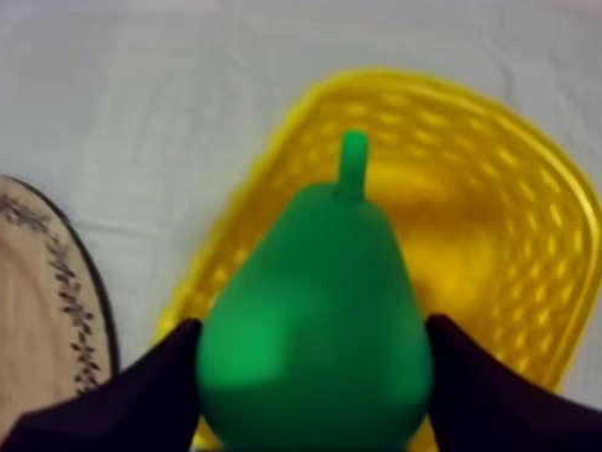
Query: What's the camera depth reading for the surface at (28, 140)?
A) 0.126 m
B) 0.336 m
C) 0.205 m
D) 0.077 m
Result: B
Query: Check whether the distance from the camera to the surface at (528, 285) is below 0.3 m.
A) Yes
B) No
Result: A
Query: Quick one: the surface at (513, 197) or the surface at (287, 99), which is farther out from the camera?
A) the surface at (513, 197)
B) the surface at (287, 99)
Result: B
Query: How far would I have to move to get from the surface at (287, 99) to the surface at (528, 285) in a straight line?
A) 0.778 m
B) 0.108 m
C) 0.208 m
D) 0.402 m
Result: C
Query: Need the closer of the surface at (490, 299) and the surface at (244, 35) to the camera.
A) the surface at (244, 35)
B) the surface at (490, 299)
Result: B
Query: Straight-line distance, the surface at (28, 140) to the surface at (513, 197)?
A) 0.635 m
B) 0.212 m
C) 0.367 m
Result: C
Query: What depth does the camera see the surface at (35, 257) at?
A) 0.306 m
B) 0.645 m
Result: A
